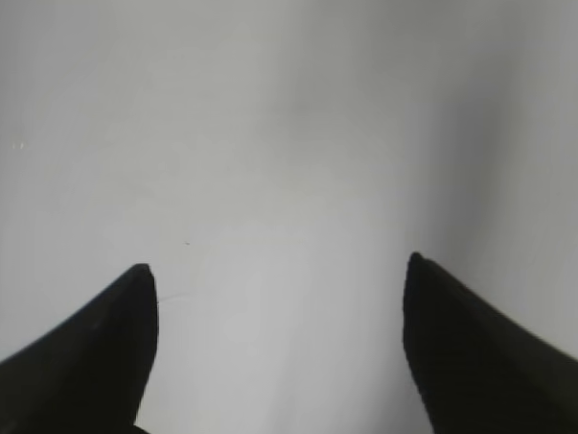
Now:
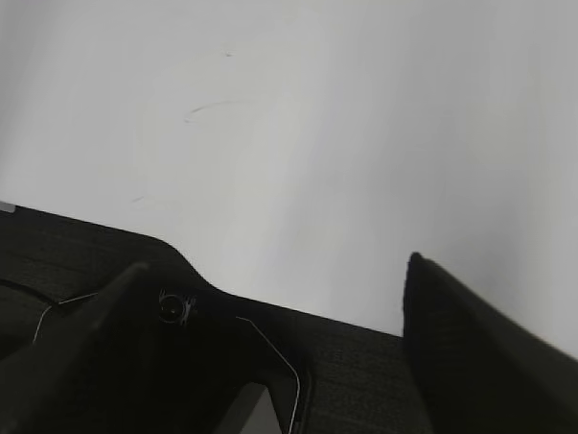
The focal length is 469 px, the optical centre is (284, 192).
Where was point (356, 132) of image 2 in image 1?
[330, 330]
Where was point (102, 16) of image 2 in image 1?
[54, 195]
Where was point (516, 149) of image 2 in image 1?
hidden
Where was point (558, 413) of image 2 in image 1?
on the gripper
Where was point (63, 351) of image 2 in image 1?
on the gripper
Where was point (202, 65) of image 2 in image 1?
[169, 253]
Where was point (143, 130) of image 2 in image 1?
hidden
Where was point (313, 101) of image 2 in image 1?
[286, 295]
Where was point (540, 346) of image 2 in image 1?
on the gripper
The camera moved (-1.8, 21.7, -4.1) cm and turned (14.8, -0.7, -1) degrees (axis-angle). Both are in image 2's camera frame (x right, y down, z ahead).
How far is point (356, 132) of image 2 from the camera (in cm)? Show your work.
Same point in image 1: (330, 330)
Lens distortion: small
Corrected for the turn = (330, 330) rotated by (-14.8, 0.7, 1) degrees = (338, 477)
Shift in y = 477 - 132 = 345 px
Pixels from centre = 477 - 192 = 285 px
Depth = (focal length * move down - pixels from centre * move ahead) / shift = (469 * 21.7 - 285 * (-4.1)) / 345 = (10177.3 - (-1168.5)) / 345 = 11345.8 / 345 = 32.9 cm
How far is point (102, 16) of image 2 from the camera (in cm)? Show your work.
Same point in image 1: (54, 195)
Lens distortion: small
Corrected for the turn = (54, 195) rotated by (-14.8, 0.7, 1) degrees = (52, 315)
Shift in y = 315 - 16 = 299 px
Pixels from centre = 315 - 192 = 123 px
Depth = (focal length * move down - pixels from centre * move ahead) / shift = (469 * 21.7 - 123 * (-4.1)) / 299 = (10177.3 - (-504.3)) / 299 = 10681.6 / 299 = 35.7 cm
